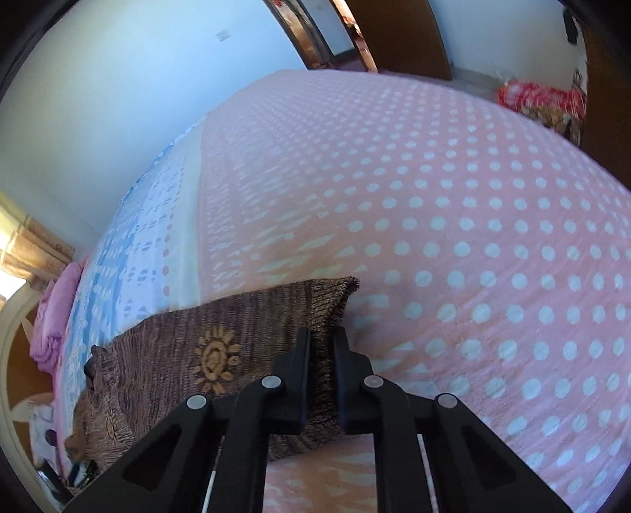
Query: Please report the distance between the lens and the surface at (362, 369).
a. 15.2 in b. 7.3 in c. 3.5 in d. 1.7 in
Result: c
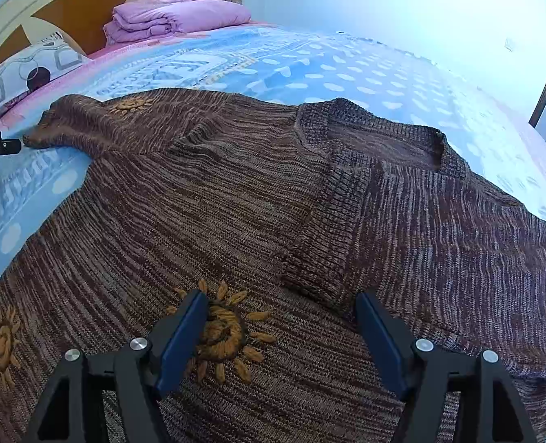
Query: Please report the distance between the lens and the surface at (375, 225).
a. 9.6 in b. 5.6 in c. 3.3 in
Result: b
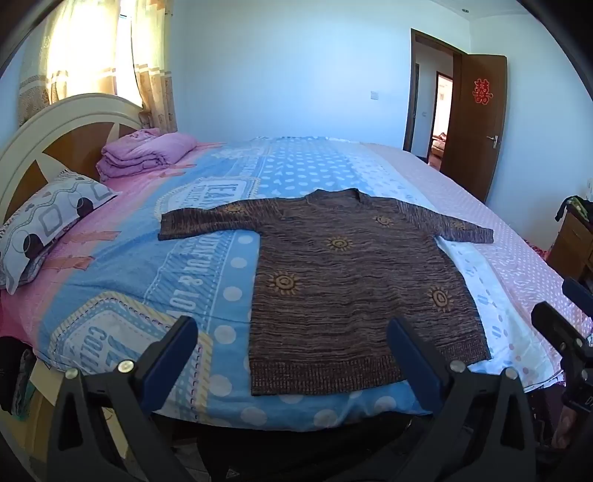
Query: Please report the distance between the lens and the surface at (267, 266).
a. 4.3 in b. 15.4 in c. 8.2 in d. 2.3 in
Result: b
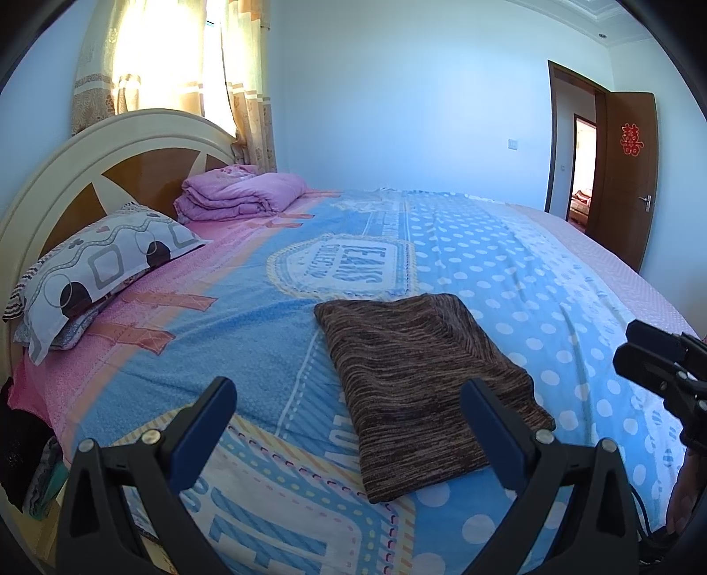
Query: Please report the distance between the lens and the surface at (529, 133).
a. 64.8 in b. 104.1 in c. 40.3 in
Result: a
